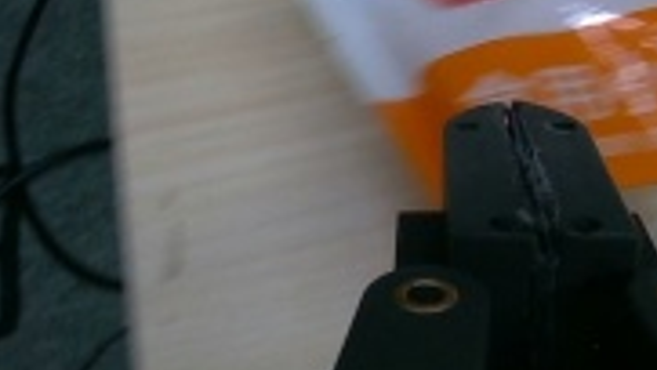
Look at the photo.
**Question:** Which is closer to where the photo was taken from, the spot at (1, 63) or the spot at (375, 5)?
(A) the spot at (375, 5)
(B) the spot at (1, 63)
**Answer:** (A) the spot at (375, 5)

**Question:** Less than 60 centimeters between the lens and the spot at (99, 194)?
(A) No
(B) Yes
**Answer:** (A) No

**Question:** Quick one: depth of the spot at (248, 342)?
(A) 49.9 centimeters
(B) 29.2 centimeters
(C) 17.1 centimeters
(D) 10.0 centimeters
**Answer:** (C) 17.1 centimeters

